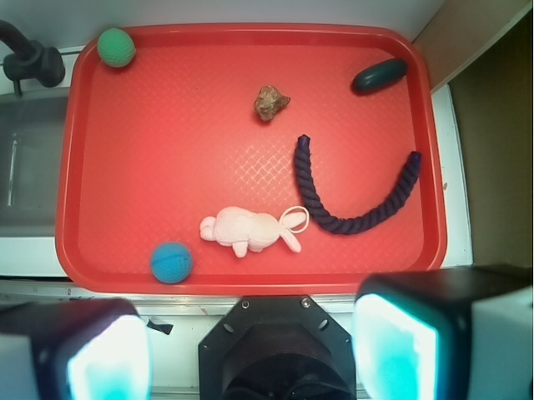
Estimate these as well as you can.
Estimate the camera's range to the red tray at [168, 150]. [meters] Answer in JSON.
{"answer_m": 0.298}
will need to grip the red tray at [168, 150], how wide is it
[meters] Answer in JSON.
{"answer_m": 0.407}
Compute the depth of the pink plush toy at [247, 231] in camera coordinates. [meters] Answer in JSON.
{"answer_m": 0.263}
